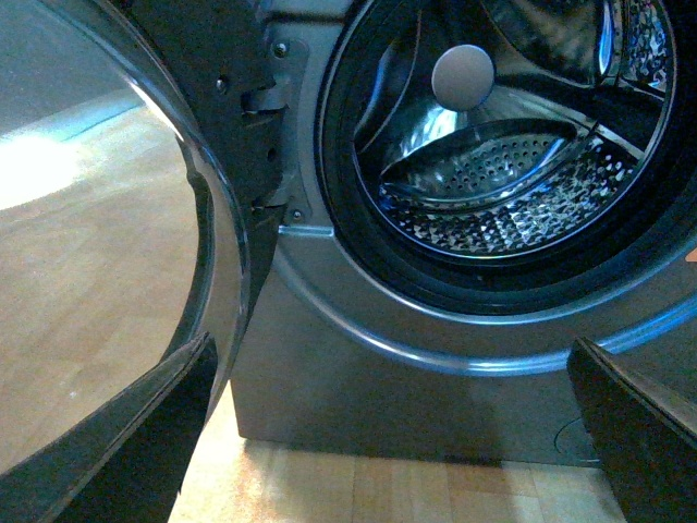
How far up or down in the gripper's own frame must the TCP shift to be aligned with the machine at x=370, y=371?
Down: 30.9 cm
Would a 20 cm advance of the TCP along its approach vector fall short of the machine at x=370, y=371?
Yes
